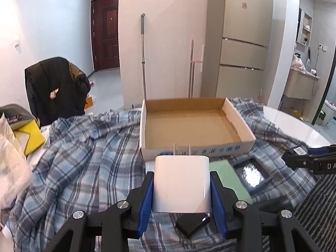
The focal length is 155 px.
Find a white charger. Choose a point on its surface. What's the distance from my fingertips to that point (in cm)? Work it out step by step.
Where the fingertips would meet: pixel (181, 175), depth ≈ 13.1 cm
White charger: pixel (182, 184), depth ≈ 10.1 cm
Ahead = object depth - fingertip depth = 10.1 - 13.1 = -3.0 cm
Right of the fingertips ≈ 0.1 cm
Down from the fingertips ≈ -0.1 cm
Distance = sqrt(ahead^2 + right^2 + down^2) = sqrt((-3.0)^2 + 0.1^2 + (-0.1)^2) = 3.0 cm
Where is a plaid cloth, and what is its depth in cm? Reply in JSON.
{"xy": [86, 151], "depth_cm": 28.7}
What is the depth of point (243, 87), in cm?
141.9
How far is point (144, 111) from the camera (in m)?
0.392
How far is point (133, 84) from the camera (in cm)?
165.8
